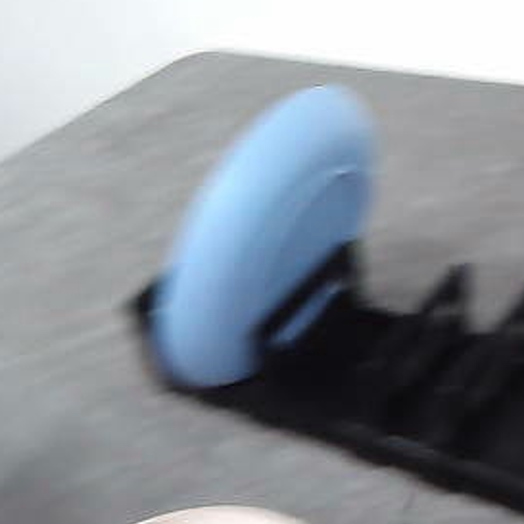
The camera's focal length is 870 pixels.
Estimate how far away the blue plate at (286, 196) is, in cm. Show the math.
Real span ≈ 19.5 cm
Edges: (163, 367), (359, 104)
Span in pixels = √((359 − 163)² + (367 − 104)²) = 328 px
Depth = focal length × real span / span in pixels = 870 × 19.5 / 328 = 51.7 cm
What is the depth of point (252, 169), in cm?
44.8
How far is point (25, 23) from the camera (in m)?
1.289
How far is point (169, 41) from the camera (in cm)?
113.6
